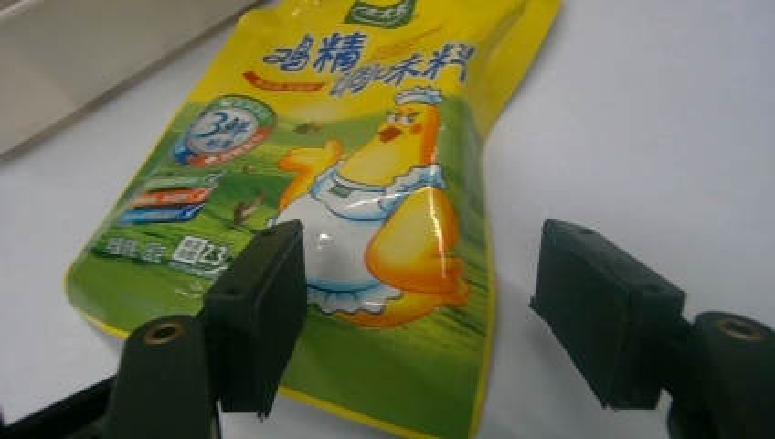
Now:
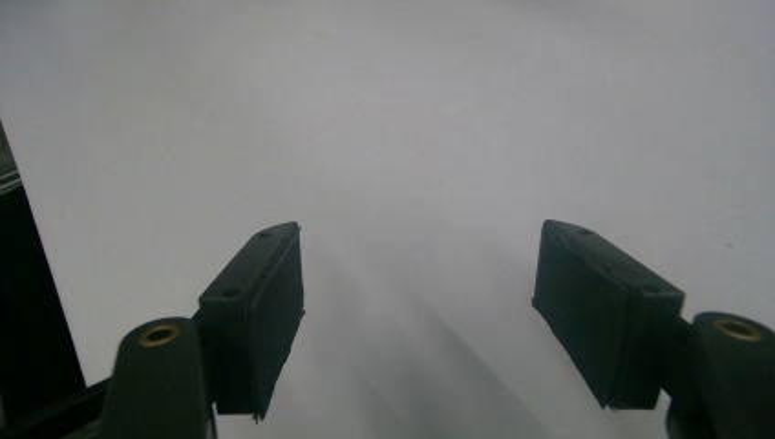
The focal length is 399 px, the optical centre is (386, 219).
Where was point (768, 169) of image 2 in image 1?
out of view
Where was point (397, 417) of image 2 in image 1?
out of view
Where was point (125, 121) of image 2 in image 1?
out of view
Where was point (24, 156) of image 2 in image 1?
out of view
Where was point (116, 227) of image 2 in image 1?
out of view
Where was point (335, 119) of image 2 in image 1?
out of view
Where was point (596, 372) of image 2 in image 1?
on the gripper
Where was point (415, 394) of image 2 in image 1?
out of view
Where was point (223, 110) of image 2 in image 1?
out of view
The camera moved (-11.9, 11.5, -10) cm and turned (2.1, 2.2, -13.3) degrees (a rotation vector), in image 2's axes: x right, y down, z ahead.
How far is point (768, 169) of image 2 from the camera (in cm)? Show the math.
Same point in image 1: out of view, so can't triangulate
Estimated depth ≈ 17.0 cm
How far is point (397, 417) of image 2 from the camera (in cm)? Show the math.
Same point in image 1: out of view, so can't triangulate
Estimated depth ≈ 11.6 cm
